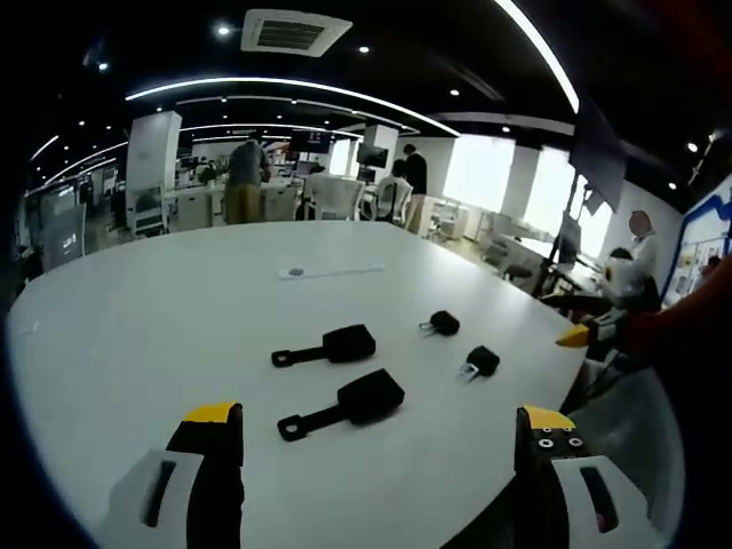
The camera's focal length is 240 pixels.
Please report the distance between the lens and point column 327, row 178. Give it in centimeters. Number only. 256.8
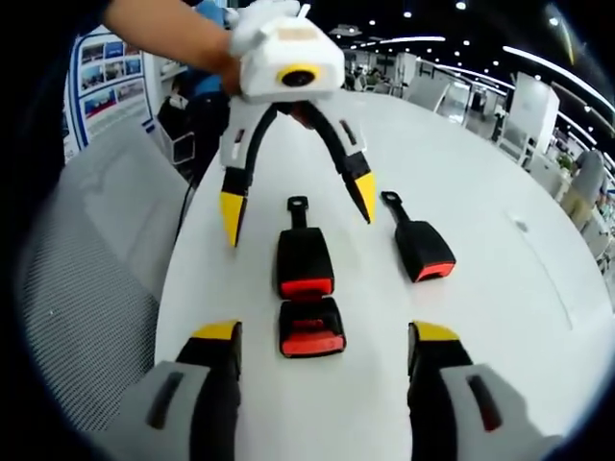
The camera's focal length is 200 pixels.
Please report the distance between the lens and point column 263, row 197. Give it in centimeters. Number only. 28.7
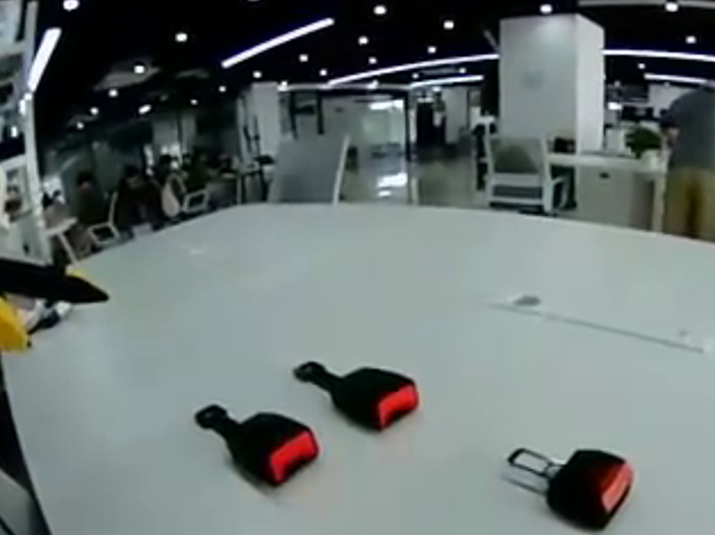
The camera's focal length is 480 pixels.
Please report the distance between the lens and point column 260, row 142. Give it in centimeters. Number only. 647.7
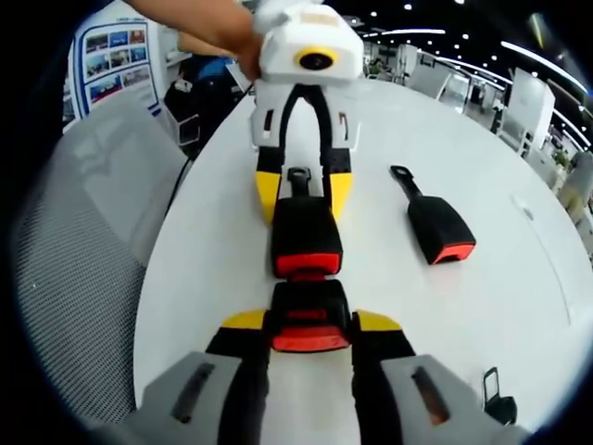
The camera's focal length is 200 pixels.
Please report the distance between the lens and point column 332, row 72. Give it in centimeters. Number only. 11.0
